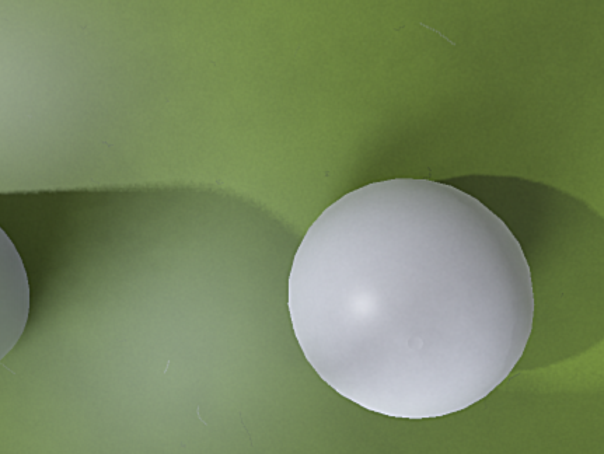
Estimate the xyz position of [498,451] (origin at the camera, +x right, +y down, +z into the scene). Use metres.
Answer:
(0.059, 0.069, 0.177)

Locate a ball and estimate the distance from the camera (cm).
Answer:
(411, 297), 11.2 cm

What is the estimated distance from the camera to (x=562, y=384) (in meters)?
0.170

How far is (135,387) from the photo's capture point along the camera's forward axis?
0.186 meters

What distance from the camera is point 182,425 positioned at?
0.613 feet

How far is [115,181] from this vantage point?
0.171 m

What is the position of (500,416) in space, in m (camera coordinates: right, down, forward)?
(0.059, 0.057, 0.174)

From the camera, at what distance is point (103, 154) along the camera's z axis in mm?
170

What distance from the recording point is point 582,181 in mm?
158

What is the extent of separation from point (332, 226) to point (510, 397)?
8.8 cm

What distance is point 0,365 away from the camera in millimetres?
190

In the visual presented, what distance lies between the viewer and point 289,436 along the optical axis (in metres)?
0.183

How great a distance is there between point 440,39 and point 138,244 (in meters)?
0.107
